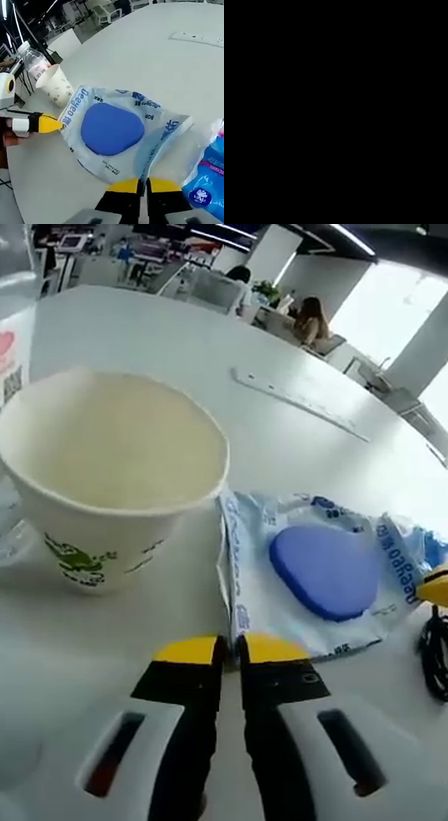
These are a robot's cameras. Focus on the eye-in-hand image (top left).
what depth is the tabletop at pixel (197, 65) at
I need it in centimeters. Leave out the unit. 19.3
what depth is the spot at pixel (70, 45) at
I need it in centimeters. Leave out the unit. 179.0
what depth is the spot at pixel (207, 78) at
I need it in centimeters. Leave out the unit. 16.8
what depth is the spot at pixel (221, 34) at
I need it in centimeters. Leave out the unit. 21.7
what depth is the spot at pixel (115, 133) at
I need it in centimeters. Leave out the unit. 17.7
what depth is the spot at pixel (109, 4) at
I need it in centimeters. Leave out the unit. 255.4
